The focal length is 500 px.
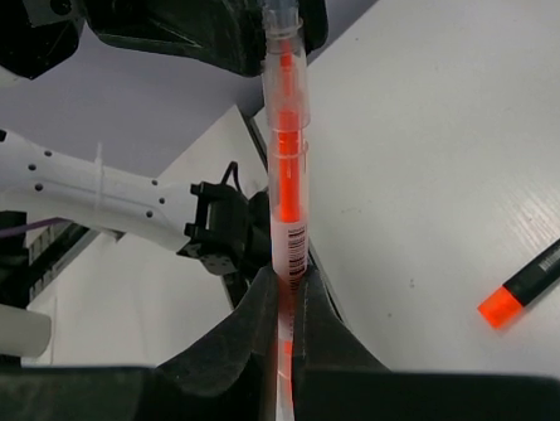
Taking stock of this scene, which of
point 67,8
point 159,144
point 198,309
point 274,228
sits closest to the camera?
point 274,228

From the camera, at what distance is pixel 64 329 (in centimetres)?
88.6

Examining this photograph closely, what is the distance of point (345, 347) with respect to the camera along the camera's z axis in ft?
0.28

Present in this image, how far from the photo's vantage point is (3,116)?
722mm

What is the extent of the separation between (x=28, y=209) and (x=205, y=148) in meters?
0.39

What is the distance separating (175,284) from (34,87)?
1.109ft

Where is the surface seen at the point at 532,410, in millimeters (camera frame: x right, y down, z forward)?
(16, 13, 31)

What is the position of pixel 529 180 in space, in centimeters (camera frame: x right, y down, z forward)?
(24.4, -2.9, 46.8)

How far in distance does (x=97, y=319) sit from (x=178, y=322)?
20.5 centimetres

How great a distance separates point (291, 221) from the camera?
12.5 cm

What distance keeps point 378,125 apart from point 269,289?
52.6 cm

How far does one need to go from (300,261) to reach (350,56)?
616 mm

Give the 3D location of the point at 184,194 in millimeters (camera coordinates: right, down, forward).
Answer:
(-99, -16, 522)

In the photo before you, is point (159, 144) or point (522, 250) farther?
point (159, 144)

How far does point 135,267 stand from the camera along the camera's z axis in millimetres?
824

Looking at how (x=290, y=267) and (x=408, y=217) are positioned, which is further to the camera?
(x=408, y=217)

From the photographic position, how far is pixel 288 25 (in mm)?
99

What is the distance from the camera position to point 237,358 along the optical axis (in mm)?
81

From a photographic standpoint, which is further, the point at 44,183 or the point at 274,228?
the point at 44,183

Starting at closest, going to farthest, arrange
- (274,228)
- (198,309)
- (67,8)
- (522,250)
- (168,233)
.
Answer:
1. (274,228)
2. (67,8)
3. (522,250)
4. (168,233)
5. (198,309)

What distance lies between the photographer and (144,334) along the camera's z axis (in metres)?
0.75

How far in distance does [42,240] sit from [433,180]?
87.5 cm

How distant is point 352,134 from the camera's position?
63.8 cm
